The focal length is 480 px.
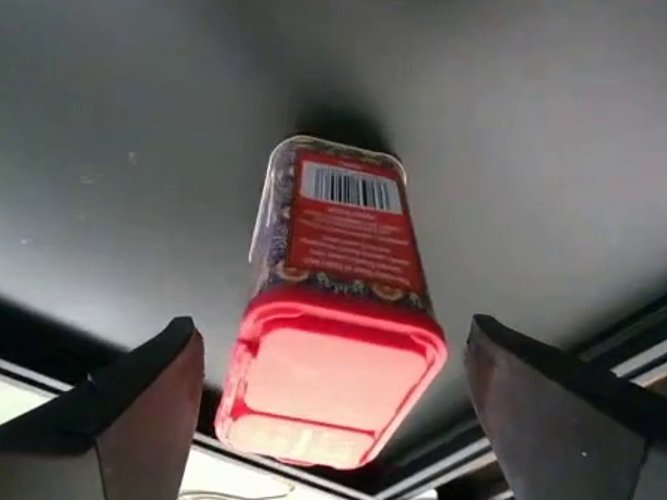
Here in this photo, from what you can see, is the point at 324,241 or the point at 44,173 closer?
the point at 324,241

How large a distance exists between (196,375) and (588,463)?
0.07 metres

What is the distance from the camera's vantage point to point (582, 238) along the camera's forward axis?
0.639ft

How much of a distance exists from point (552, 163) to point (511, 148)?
0.64 inches

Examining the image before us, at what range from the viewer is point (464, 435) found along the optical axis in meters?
0.26

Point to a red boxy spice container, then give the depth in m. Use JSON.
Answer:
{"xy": [332, 308], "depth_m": 0.109}

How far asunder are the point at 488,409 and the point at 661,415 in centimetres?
3.4

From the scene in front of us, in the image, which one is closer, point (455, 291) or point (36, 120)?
point (36, 120)

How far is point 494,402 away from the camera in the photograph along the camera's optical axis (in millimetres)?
95

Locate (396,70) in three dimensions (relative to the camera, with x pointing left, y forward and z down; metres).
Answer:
(-0.019, 0.155, -0.056)

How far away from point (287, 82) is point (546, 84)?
81 millimetres

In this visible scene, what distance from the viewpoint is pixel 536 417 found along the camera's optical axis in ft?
0.27

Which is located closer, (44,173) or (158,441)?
(158,441)

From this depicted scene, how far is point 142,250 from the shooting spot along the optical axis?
0.20 metres

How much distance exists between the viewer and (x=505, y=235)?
7.67 inches

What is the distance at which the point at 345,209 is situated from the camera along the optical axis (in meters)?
0.14

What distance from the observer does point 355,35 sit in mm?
148

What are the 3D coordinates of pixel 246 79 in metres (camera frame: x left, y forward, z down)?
(0.029, 0.157, -0.056)
